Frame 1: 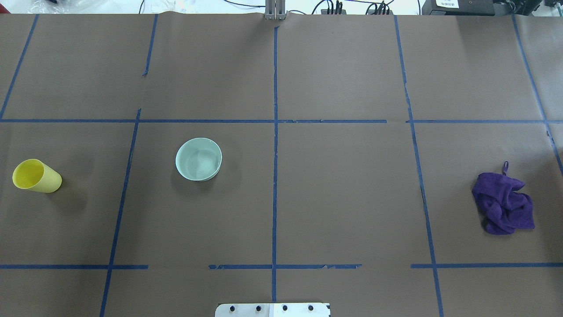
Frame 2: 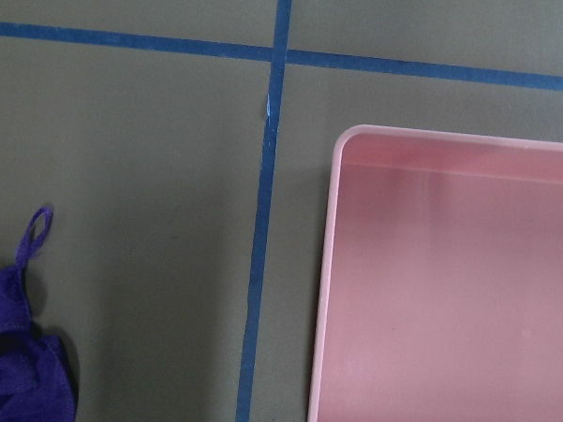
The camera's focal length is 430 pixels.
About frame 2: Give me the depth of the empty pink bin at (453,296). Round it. Relative to the camera, the empty pink bin at (453,296) sits at a depth of 31 centimetres.
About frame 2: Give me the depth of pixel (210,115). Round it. Seen from the camera, pixel (210,115) lies at a depth of 32 centimetres.
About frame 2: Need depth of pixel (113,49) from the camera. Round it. The camera is separated from pixel (113,49) by 32 centimetres.
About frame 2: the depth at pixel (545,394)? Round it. As far as I can tell, pixel (545,394) is 32 centimetres from the camera.
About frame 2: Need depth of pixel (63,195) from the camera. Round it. The distance from the camera to pixel (63,195) is 32 centimetres.
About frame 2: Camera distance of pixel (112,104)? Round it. The picture puts pixel (112,104) at a depth of 32 centimetres.
